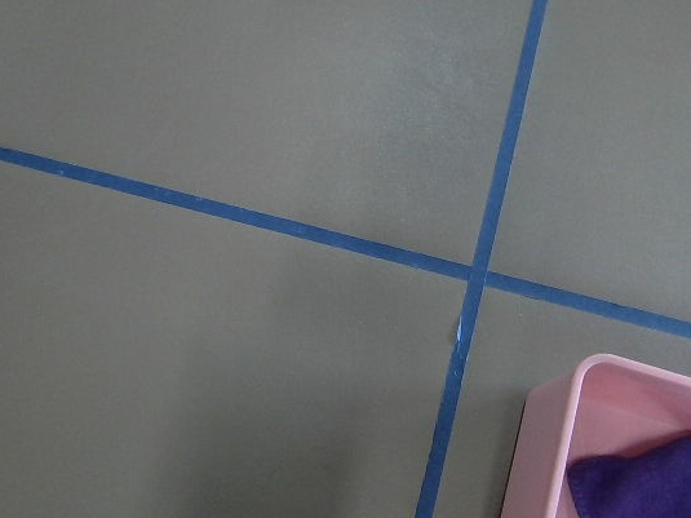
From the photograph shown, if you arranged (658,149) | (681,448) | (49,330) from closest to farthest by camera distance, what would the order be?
(681,448) → (49,330) → (658,149)

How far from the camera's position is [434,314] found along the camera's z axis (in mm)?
376

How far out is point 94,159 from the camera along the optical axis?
15.86 inches

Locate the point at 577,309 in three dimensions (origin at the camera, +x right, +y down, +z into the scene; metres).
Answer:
(0.146, 0.032, 0.377)

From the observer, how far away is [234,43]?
42.3 cm

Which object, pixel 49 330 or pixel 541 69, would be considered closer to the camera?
pixel 49 330

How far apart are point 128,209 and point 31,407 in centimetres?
13.7

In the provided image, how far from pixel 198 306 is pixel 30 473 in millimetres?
139

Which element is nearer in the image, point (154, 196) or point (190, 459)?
point (190, 459)

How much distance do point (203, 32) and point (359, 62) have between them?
0.374 ft

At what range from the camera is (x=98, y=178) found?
0.399 m

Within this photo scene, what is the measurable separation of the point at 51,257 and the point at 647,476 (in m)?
0.386

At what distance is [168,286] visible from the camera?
0.382 m

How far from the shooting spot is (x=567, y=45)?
42.1cm

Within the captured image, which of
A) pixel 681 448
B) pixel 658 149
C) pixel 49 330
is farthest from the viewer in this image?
pixel 658 149

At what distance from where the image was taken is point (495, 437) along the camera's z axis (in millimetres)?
359

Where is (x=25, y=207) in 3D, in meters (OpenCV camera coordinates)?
(-0.213, -0.034, 0.395)

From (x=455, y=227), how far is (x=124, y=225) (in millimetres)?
217

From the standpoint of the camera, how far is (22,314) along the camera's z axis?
378mm

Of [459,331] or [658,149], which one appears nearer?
[459,331]

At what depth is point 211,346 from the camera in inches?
14.66

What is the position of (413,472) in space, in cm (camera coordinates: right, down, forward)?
(4.1, 12.6, 35.4)

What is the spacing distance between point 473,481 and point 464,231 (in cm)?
15.3
